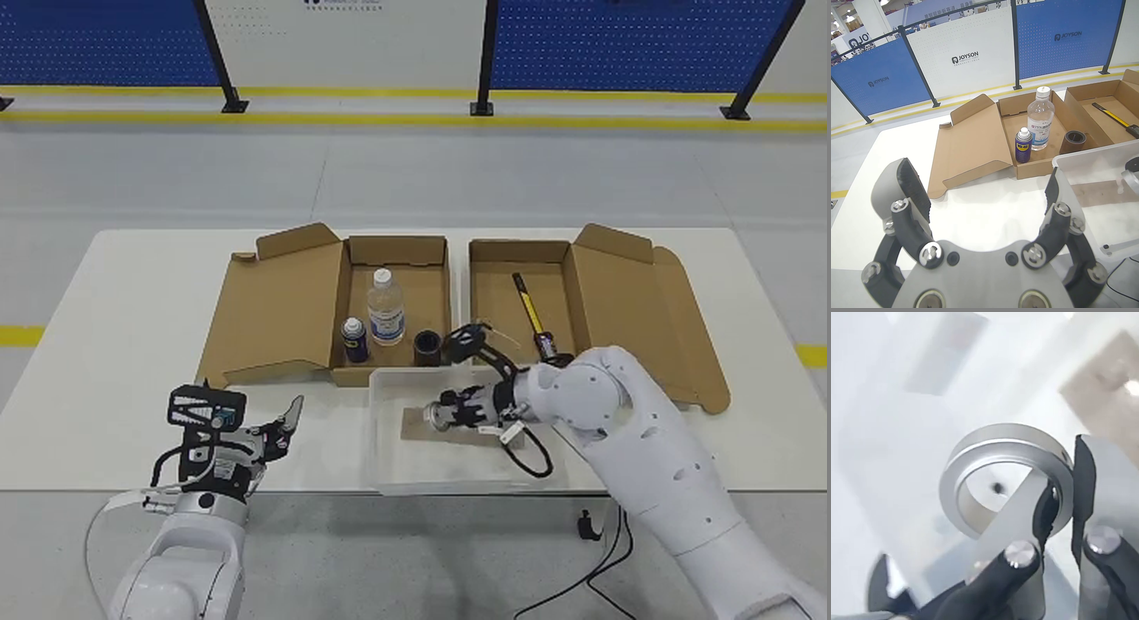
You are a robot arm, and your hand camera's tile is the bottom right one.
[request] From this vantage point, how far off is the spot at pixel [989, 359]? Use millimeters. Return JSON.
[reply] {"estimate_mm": 259}
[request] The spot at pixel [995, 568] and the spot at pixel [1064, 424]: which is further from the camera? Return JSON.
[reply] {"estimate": "spot at pixel [1064, 424]"}
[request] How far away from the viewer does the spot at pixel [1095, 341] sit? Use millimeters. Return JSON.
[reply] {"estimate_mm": 203}
